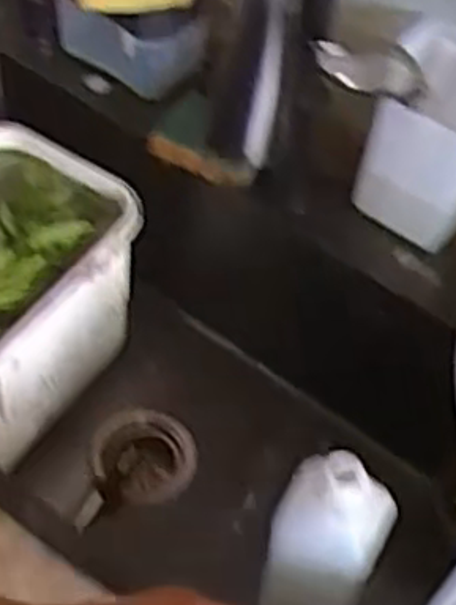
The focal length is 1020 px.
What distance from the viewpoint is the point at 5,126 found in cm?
99.5

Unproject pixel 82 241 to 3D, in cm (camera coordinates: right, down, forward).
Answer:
(-13.1, -5.4, 92.5)

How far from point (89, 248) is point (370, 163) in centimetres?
25.4

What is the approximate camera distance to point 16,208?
3.173 feet

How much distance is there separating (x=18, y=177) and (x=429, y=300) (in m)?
0.41

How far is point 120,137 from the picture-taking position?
38.71 inches

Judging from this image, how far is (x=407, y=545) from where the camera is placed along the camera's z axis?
93.2 cm

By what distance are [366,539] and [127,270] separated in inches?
14.37

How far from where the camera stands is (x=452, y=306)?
2.901 ft

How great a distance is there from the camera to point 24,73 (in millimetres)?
1047

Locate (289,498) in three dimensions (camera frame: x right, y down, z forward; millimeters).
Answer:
(46, 146, 753)

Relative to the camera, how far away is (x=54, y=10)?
1021mm

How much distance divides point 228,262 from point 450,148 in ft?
1.03

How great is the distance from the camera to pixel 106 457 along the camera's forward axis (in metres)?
0.99

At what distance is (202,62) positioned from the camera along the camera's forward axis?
98.7 centimetres

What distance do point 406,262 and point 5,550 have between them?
0.42 metres

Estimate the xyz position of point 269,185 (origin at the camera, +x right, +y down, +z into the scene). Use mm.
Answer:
(37, -106, 949)
